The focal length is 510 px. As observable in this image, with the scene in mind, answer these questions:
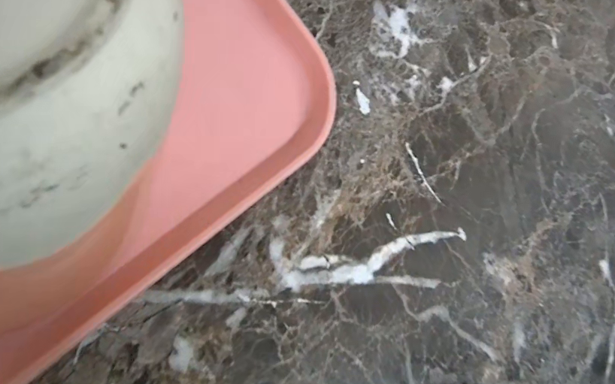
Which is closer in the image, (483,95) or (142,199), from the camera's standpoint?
(142,199)

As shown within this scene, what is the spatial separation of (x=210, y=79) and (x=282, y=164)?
42 millimetres

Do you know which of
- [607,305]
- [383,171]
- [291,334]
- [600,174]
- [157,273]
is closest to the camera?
[157,273]

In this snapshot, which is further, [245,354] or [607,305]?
[607,305]

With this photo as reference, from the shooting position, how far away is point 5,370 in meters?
0.142

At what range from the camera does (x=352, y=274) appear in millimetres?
189

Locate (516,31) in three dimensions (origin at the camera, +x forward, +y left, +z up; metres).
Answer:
(0.264, -0.118, 0.084)

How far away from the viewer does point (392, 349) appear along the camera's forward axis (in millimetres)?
186

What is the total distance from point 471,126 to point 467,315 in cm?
8.1

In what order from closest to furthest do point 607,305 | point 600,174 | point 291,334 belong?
point 291,334
point 607,305
point 600,174

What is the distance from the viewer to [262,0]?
19.9 cm

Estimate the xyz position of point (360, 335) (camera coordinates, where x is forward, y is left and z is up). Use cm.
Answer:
(18.4, -2.0, -4.6)

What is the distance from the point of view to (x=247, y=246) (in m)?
0.179

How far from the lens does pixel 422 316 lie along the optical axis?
7.62 inches

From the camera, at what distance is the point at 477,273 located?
0.682 ft

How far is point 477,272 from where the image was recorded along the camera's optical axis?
208mm

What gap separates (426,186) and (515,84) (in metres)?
0.085

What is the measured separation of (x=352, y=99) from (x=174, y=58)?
131 mm

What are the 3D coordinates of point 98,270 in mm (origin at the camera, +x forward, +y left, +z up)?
(158, 60, -20)

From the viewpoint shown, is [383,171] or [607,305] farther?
[607,305]

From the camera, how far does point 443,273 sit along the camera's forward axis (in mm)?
202

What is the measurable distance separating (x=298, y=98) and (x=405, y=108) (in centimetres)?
5.2

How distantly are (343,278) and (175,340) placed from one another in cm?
5.9
